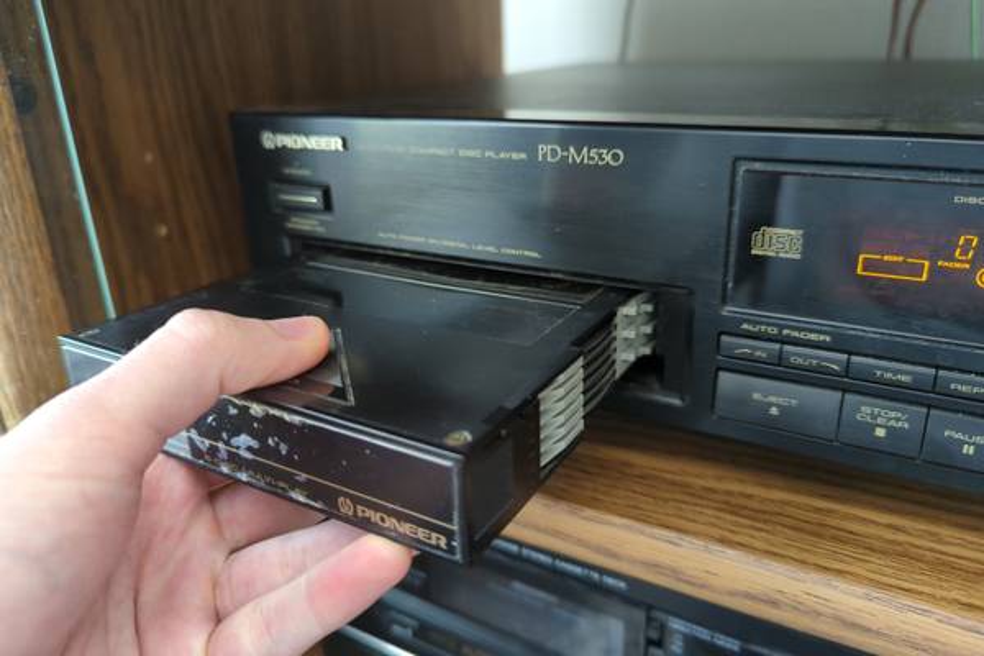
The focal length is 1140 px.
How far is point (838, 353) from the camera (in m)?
0.374
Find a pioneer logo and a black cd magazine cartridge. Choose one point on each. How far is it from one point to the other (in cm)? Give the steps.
Pioneer logo: at (392, 523), depth: about 32.0 cm
Black cd magazine cartridge: at (405, 391), depth: about 32.7 cm
Offset in the image plane: about 3.7 cm
Depth offset = 32.7 - 32.0 = 0.7 cm
Distance = sqrt(offset in the image plane^2 + depth offset^2) = sqrt(3.7^2 + 0.7^2) = 3.8 cm
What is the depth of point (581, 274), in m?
0.412
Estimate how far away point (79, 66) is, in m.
0.442
